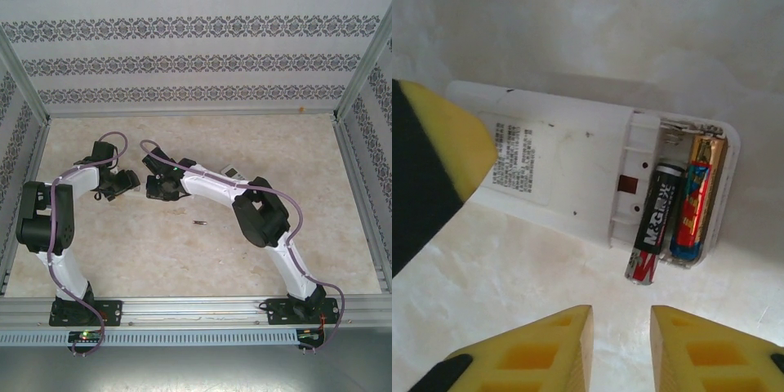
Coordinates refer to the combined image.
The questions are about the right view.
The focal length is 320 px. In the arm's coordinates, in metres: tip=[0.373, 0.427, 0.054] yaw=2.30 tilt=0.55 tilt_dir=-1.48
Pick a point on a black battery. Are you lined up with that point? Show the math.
Black battery: at (652, 220)
Going straight down, the gripper lands at: (665, 275)
Offset right in the image ≈ 0.002 m
Offset up in the image ≈ 0.026 m
Image right, in the arm's axes = (cos(yaw), sin(yaw)) = (cos(2.30), sin(2.30)) = (-0.666, 0.746)
Image up, in the arm's axes = (-sin(yaw), cos(yaw)) = (-0.746, -0.666)
Move = offset right × image right + offset up × image up = 0.002 × (-0.666, 0.746) + 0.026 × (-0.746, -0.666) = (-0.021, -0.016) m
Goal = tip + move = (0.373, 0.427) + (-0.021, -0.016) = (0.352, 0.411) m
Length of the move = √((-0.021)² + (-0.016)²) = 0.026 m
Lined up (within 0.02 m)? 0.026 ≥ 0.02, so no
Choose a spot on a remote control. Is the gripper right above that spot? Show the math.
Remote control: at (563, 171)
Going straight down, the gripper lands at: (665, 275)
Offset right in the image ≈ -0.034 m
Offset up in the image ≈ 0.042 m
Image right, in the arm's axes = (cos(yaw), sin(yaw)) = (cos(2.30), sin(2.30)) = (-0.666, 0.746)
Image up, in the arm's axes = (-sin(yaw), cos(yaw)) = (-0.746, -0.666)
Move = offset right × image right + offset up × image up = -0.034 × (-0.666, 0.746) + 0.042 × (-0.746, -0.666) = (-0.009, -0.053) m
Goal = tip + move = (0.373, 0.427) + (-0.009, -0.053) = (0.364, 0.374) m
Length of the move = √((-0.009)² + (-0.053)²) = 0.054 m
Lined up (within 0.02 m)? 0.054 ≥ 0.02, so no
